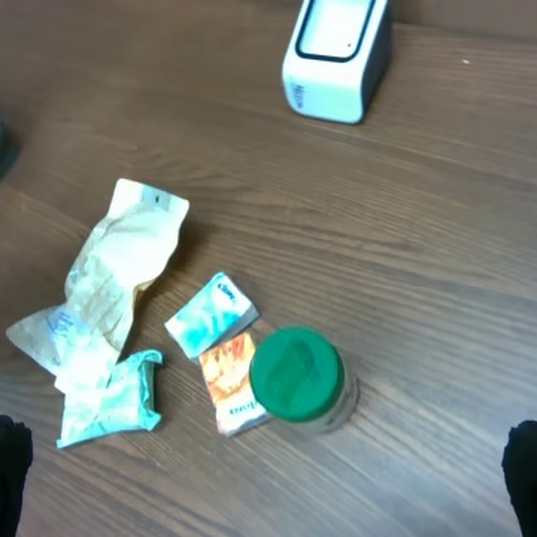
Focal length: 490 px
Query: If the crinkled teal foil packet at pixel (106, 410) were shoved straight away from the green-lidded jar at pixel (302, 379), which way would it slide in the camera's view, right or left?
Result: Left
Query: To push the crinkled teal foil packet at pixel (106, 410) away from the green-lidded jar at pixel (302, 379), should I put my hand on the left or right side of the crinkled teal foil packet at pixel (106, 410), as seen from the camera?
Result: Right
